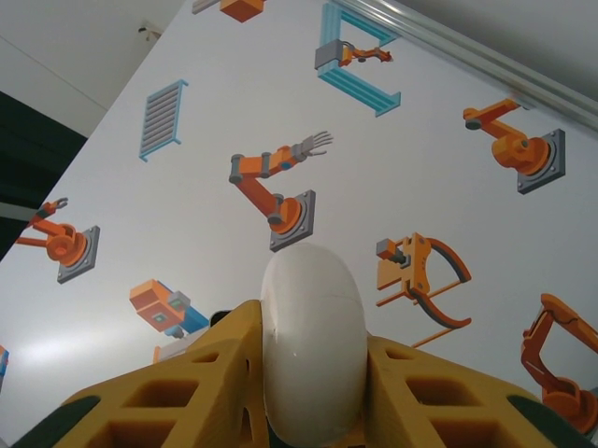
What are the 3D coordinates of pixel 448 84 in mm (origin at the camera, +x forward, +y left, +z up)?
(638, -260, 243)

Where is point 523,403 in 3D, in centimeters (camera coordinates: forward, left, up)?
(6.2, -3.8, -3.1)

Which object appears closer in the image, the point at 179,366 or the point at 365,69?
the point at 179,366

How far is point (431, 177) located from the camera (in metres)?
0.62

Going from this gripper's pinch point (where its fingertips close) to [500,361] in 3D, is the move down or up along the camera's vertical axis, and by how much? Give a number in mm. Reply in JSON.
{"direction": "down", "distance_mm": 179}

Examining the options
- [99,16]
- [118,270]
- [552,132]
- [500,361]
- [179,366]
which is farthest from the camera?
[99,16]

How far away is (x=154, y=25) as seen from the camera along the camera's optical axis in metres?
1.75

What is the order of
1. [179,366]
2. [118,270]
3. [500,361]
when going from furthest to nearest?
1. [118,270]
2. [500,361]
3. [179,366]

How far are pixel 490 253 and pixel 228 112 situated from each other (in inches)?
20.40

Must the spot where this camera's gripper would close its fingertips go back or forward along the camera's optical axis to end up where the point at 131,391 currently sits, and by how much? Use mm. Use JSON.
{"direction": "back", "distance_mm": 26}

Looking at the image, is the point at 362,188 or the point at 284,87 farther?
the point at 284,87

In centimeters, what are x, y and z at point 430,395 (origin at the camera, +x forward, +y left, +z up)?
(7.3, -2.6, -3.4)

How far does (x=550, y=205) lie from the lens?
0.59 metres

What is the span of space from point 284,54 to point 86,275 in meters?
0.55

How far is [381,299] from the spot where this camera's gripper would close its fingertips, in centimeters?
53.2

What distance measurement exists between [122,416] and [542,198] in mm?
683

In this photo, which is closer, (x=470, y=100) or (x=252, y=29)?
(x=470, y=100)

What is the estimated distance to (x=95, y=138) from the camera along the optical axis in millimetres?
719

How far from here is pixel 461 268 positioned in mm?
592

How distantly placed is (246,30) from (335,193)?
36.9 centimetres

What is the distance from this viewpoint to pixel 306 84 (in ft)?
2.21

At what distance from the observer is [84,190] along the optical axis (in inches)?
27.74

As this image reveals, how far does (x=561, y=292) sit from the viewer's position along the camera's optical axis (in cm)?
56.7

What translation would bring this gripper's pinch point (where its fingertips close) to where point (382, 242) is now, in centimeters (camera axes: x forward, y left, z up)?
(52.2, -13.7, 0.3)

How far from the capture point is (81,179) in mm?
709

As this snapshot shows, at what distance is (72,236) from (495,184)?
2.511 ft

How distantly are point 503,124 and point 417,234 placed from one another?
238mm
